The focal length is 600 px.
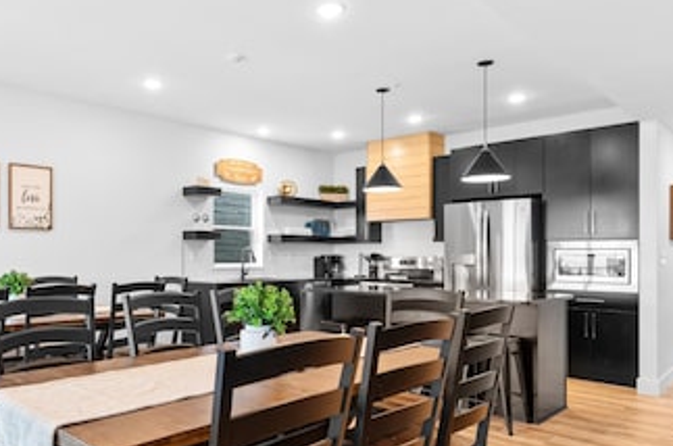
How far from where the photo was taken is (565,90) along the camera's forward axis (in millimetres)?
5672

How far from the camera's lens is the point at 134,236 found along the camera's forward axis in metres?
5.76

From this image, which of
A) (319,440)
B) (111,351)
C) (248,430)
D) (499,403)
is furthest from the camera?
(499,403)

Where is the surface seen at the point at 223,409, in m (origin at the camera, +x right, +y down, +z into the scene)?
(-0.22, 0.37, 1.13)

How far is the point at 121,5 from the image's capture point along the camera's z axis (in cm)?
343

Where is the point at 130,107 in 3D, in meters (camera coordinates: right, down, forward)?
(-2.05, -1.14, 5.68)

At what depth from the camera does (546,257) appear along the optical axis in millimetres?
6482

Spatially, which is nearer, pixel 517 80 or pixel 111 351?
pixel 111 351

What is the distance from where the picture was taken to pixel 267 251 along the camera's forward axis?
7509mm

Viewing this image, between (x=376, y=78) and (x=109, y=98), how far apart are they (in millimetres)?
2434

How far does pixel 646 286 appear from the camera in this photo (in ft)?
19.2

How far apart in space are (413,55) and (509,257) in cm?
274

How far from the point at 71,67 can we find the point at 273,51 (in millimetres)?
1621

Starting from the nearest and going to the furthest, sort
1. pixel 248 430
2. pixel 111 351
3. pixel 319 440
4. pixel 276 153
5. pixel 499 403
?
pixel 248 430 < pixel 319 440 < pixel 111 351 < pixel 499 403 < pixel 276 153

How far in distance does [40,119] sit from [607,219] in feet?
17.5

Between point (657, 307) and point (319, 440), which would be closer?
point (319, 440)

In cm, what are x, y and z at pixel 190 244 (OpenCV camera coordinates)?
(-162, 24, 639)

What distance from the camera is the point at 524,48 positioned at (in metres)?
4.54

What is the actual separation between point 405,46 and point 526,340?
2253 millimetres

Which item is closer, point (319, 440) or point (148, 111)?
point (319, 440)

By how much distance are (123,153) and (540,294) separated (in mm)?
4446

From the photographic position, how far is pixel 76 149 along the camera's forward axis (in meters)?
5.30

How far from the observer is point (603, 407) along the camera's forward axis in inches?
200
